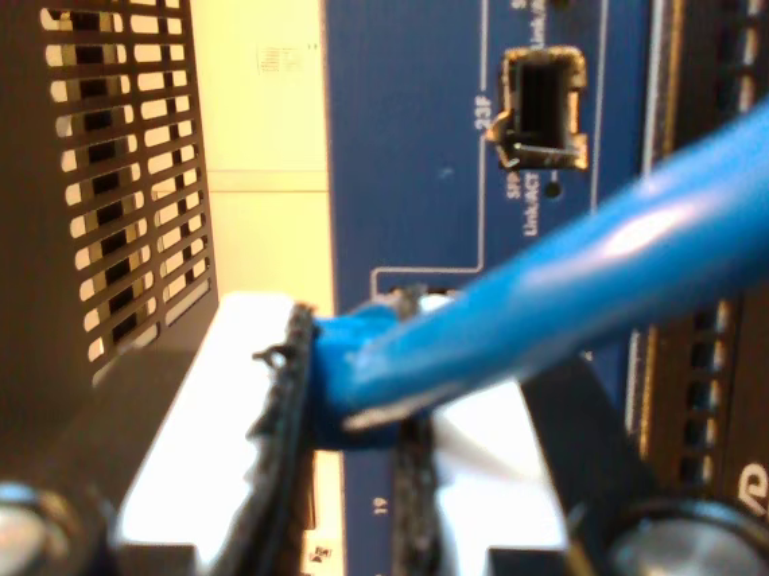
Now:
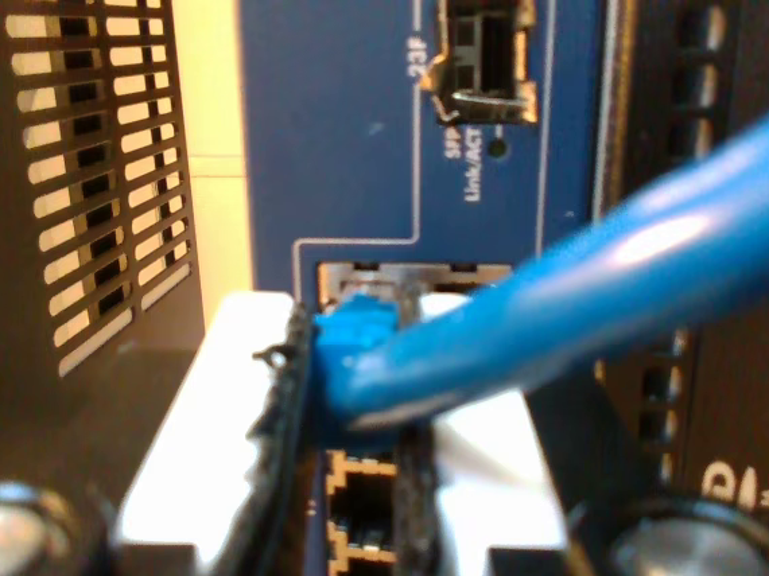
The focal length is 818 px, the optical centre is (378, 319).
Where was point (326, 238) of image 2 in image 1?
[401, 267]
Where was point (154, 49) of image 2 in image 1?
[175, 73]
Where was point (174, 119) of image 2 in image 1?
[194, 140]
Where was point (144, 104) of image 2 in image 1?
[166, 128]
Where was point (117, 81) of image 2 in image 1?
[144, 107]
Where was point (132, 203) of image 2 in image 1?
[158, 223]
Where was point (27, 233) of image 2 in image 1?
[64, 254]
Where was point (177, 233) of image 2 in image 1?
[196, 251]
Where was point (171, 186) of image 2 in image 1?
[191, 206]
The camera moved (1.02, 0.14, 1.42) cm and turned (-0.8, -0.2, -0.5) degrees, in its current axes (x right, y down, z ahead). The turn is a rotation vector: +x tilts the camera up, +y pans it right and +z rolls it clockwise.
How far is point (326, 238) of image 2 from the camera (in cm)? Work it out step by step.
In image 1: (401, 267)
Lens distortion: small
Corrected for the turn = (401, 267) rotated by (0.8, 0.2, 0.5) degrees = (404, 256)
Disparity in x = 404 − 326 = 78 px
Pixels from centre = 404 − 378 = 26 px
Depth = (focal length × move right − pixels from centre × move ahead) ÷ disparity = (818 × 1.02 − 26 × 1.42) ÷ 78 = (834.36 − 36.92) ÷ 78 = 797.44 ÷ 78 = 10.2 cm
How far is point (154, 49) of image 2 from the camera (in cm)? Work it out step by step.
In image 1: (175, 73)
Lens distortion: small
Corrected for the turn = (175, 73) rotated by (0.8, 0.2, 0.5) degrees = (179, 59)
Disparity in x = 179 − 154 = 25 px
Pixels from centre = 179 − 378 = -199 px
Depth = (focal length × move right − pixels from centre × move ahead) ÷ disparity = (818 × 1.02 − (-199) × 1.42) ÷ 25 = (834.36 − (-282.58)) ÷ 25 = 1116.94 ÷ 25 = 44.7 cm
